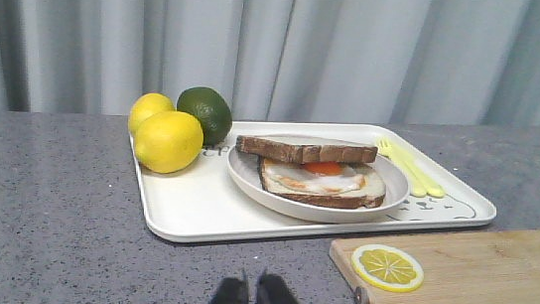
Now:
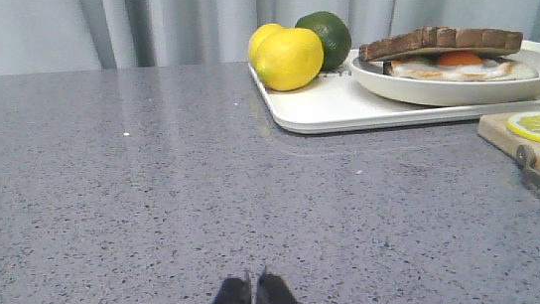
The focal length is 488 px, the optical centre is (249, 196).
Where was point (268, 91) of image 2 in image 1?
[146, 174]
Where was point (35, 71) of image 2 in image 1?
out of view
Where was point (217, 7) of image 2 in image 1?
[102, 58]
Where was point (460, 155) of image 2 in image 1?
[310, 284]
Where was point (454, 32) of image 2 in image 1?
[318, 150]
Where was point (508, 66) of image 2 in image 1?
[362, 179]
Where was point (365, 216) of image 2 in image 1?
out of view
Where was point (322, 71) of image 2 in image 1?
[202, 146]
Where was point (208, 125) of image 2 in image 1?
[77, 218]
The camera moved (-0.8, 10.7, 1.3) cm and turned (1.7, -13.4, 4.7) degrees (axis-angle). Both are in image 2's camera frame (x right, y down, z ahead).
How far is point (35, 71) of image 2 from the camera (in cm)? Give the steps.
Match in image 1: out of view, so can't triangulate
Depth ≈ 66.5 cm
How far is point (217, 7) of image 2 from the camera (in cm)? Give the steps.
Match in image 1: (102, 58)
Lens distortion: small
With the camera's turn undone = (102, 58) rotated by (-1.7, 13.4, -4.7) degrees = (211, 86)
Parallax in y = 86 − 7 = 79 px
Pixels from centre = 86 − 196 = -110 px
Depth = (focal length × move down − pixels from centre × move ahead) ÷ parallax = (488 × 10.7 − (-110) × 1.3) ÷ 79 = (5221.6 − (-143)) ÷ 79 = 5364.6 ÷ 79 = 67.9 cm
